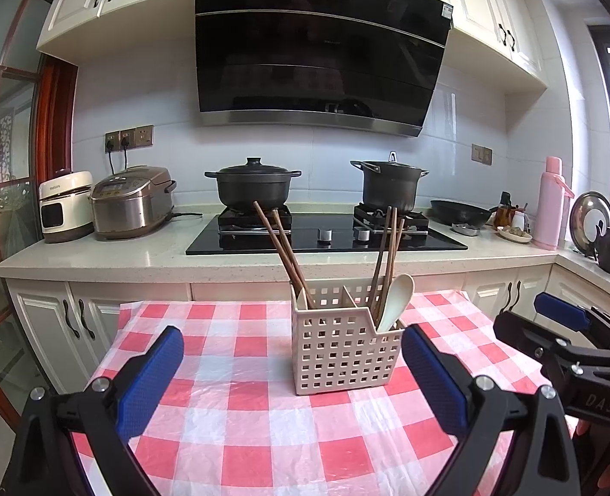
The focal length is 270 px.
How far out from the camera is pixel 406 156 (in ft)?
3.71

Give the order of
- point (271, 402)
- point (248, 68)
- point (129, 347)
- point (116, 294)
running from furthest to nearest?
point (248, 68)
point (116, 294)
point (129, 347)
point (271, 402)

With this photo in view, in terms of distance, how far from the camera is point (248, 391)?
333 mm

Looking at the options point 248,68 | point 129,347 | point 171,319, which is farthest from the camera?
point 248,68

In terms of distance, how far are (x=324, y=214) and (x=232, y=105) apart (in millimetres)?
551

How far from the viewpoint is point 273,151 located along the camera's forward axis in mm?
1043

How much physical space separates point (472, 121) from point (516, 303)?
0.96 meters

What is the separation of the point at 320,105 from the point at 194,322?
2.772ft

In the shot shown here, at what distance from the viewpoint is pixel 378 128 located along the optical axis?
990 mm

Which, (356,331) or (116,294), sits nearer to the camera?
(356,331)

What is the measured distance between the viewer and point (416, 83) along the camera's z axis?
2.712 ft

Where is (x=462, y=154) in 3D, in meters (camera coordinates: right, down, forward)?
(0.835, -0.498, 1.166)

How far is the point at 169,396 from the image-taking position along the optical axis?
0.30 meters

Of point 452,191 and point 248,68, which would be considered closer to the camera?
point 248,68

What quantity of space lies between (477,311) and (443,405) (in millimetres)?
619

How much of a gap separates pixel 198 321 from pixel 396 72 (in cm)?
103.3

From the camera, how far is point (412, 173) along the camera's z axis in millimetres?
779

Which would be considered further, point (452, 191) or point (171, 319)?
point (452, 191)

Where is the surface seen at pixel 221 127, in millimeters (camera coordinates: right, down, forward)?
(-336, -497, 976)

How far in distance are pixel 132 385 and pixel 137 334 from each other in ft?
1.54

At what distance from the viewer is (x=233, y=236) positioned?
2.346 feet

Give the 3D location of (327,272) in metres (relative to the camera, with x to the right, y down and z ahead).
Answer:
(0.049, 0.053, 0.570)

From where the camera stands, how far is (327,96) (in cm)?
86.8
